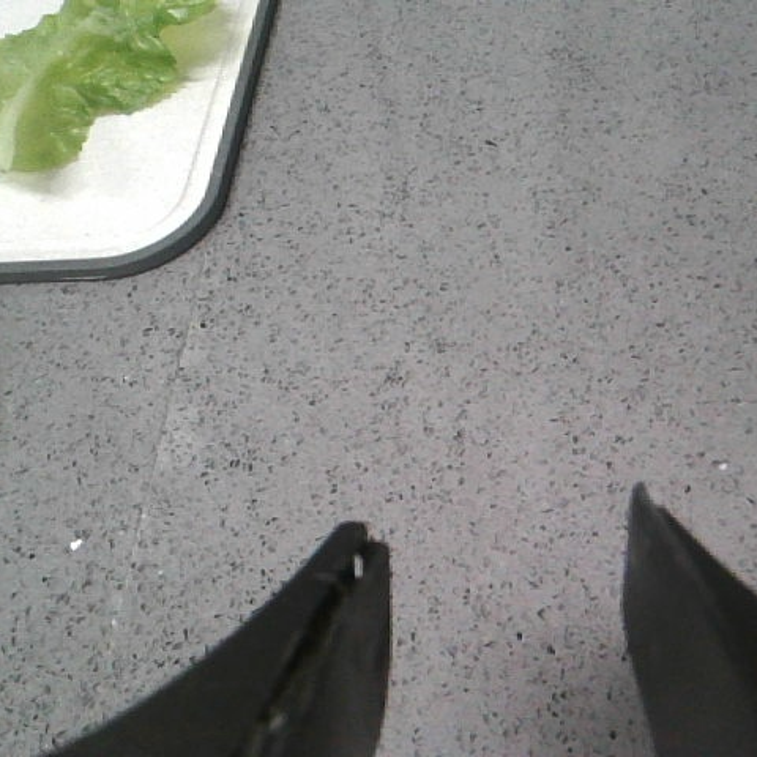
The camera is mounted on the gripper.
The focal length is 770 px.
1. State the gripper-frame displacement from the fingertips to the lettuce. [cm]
20 centimetres to the left, 7 centimetres up, 31 centimetres forward
